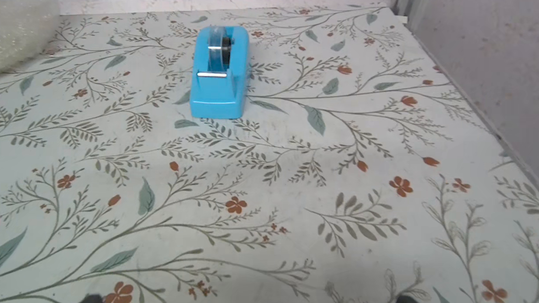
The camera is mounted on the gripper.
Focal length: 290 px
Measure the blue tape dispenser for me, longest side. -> 90 mm.
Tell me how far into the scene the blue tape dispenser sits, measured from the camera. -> 259 mm.
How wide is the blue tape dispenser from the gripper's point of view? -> 52 mm.
